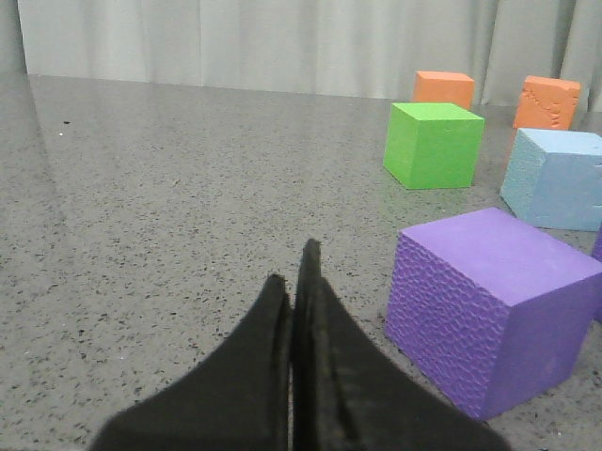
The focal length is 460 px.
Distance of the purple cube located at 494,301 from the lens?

164 millimeters

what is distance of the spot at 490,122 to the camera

622 millimeters

